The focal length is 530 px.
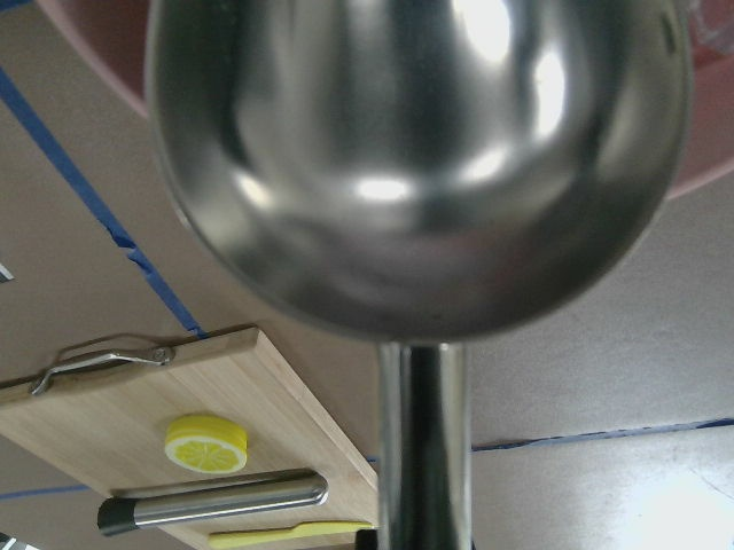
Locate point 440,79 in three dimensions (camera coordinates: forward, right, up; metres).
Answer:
(0.119, 0.016, 0.044)

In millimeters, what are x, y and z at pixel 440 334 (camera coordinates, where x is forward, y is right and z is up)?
(96, 13, -11)

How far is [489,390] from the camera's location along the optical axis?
378 millimetres

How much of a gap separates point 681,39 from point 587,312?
229 millimetres

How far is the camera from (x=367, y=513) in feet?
1.643

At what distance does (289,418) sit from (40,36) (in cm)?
27.3

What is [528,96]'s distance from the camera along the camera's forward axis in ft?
0.417

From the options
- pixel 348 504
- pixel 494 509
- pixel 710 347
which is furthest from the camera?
pixel 494 509

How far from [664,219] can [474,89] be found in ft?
0.623

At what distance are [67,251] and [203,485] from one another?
0.838 feet

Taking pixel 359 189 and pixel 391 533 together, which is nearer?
pixel 391 533

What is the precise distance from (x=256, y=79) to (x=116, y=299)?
0.828 feet

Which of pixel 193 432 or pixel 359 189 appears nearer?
pixel 359 189

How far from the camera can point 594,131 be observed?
12.3 cm

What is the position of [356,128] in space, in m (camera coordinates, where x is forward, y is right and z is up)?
(0.117, -0.003, 0.032)

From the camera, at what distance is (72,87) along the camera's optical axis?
225 mm

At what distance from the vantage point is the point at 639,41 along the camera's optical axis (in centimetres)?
10.5

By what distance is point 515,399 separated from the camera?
385 millimetres

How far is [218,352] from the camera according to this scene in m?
0.332

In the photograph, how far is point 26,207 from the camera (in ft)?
0.893

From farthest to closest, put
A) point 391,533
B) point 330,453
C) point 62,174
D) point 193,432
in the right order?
point 330,453 → point 193,432 → point 62,174 → point 391,533

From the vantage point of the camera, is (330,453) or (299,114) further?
(330,453)

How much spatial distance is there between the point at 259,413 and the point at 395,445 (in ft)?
0.987
